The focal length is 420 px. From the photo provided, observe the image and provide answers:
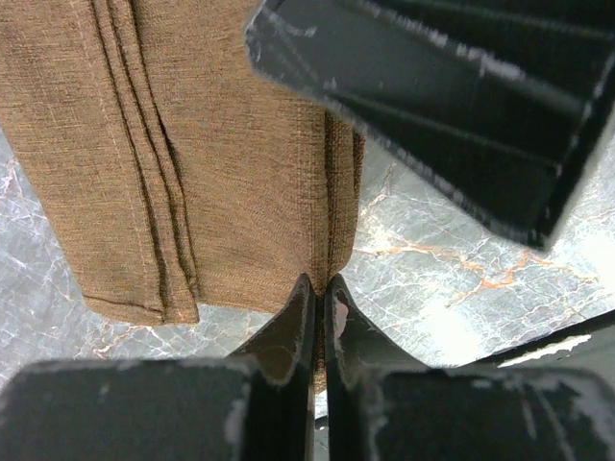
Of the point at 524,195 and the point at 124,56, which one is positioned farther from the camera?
the point at 124,56

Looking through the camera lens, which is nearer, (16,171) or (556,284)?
(556,284)

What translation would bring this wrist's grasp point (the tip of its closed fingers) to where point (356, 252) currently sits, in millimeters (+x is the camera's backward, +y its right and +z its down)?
(-45, 18, -9)

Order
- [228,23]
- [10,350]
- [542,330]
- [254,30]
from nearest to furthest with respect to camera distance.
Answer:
[254,30] < [228,23] < [542,330] < [10,350]

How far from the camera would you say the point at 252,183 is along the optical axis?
0.172m

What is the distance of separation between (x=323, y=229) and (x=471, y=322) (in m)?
0.100

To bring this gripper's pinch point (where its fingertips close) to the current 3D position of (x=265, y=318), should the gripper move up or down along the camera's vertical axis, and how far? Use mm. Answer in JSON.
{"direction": "down", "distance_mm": 28}

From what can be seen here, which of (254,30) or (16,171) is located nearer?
(254,30)

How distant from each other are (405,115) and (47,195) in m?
0.175

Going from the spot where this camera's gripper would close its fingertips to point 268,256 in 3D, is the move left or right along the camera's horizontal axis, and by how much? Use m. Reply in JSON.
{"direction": "left", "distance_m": 0.023}

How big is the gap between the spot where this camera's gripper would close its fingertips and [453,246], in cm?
7.0

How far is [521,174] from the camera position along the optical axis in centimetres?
6.3

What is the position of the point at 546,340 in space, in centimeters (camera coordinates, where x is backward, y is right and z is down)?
(-19.9, 11.8, 5.4)

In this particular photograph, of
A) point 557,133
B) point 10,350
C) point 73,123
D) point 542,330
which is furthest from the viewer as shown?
point 10,350

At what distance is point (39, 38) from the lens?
16.0 centimetres

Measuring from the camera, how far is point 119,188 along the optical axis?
185mm

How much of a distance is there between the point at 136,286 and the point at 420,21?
185mm

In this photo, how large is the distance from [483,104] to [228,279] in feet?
0.532

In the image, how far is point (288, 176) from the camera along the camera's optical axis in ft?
0.510

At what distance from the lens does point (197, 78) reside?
0.523ft

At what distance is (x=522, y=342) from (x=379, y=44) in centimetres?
18.2

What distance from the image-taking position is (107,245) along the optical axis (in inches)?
7.83

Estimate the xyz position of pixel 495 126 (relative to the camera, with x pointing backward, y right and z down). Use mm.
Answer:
(-66, 30, -17)

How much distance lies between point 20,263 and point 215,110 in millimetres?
158

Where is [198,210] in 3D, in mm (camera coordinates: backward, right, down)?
(-191, -49, -9)

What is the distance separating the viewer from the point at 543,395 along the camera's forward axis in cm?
3.1

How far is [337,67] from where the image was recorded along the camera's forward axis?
0.085 meters
